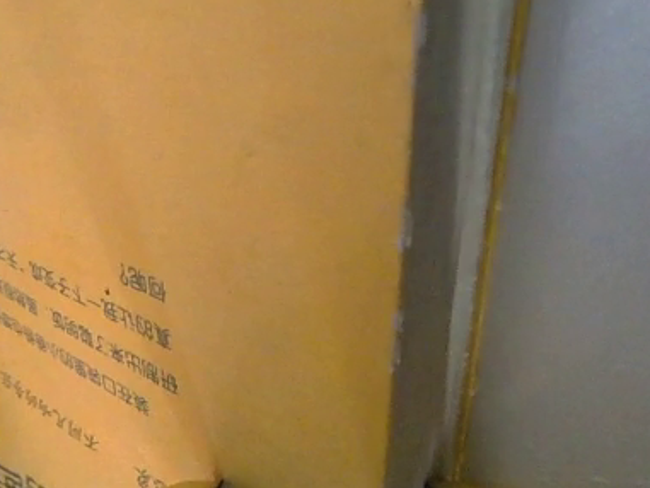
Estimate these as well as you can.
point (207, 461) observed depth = 0.091 metres
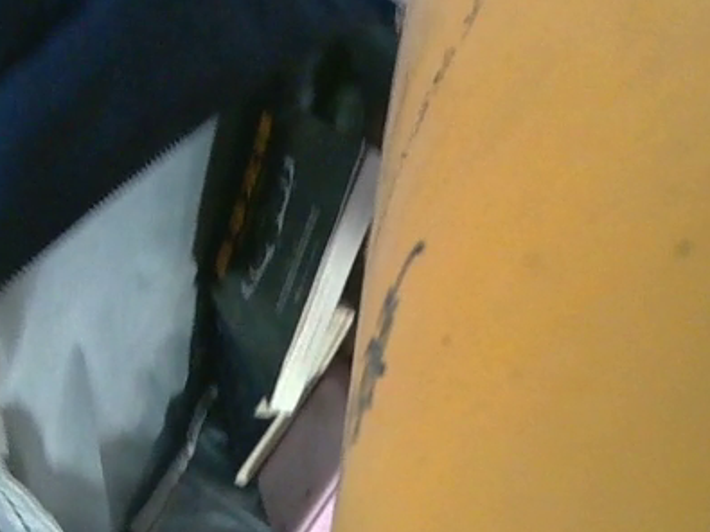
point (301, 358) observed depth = 0.362 metres
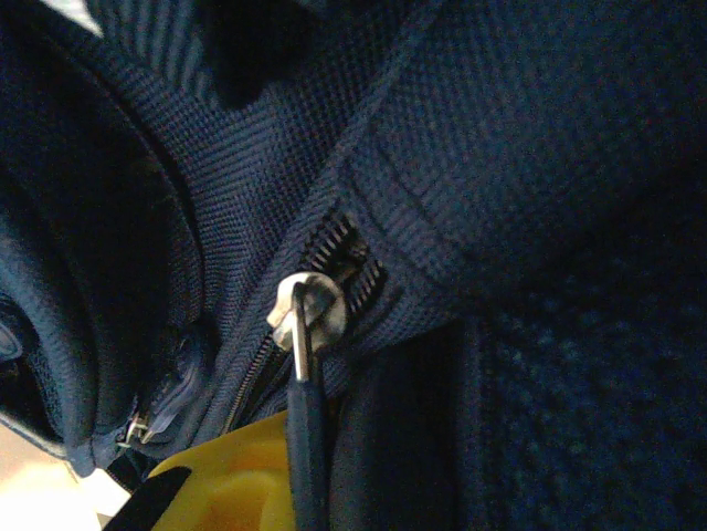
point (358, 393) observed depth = 0.070 metres
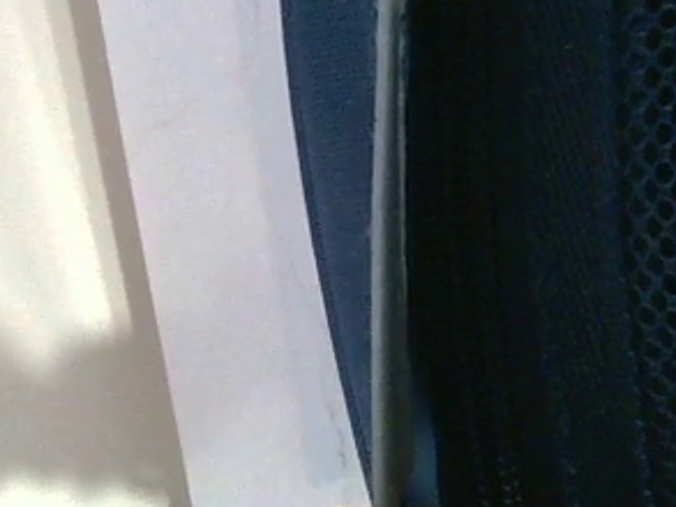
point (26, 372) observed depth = 0.597 metres
